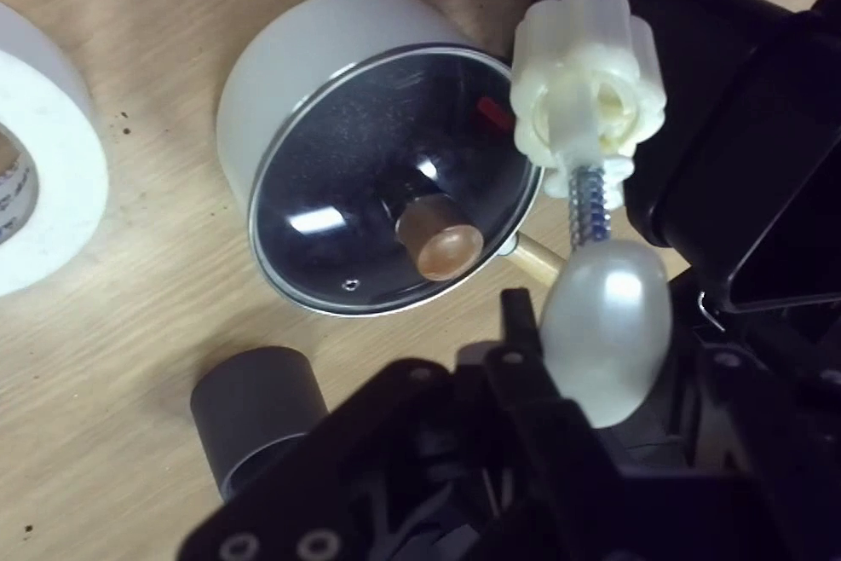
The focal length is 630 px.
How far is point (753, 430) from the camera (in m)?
0.097
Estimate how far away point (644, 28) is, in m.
0.212
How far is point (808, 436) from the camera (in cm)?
9.6
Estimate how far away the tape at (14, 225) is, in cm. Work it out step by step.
True size ≈ 12.5 cm
Edge pixels: (18, 14), (18, 289)
Size in pixels = 289 - 14 = 275 px
Distance from the camera = focal length · true size / size in pixels = 630 · 12.5 / 275 = 28.6 cm
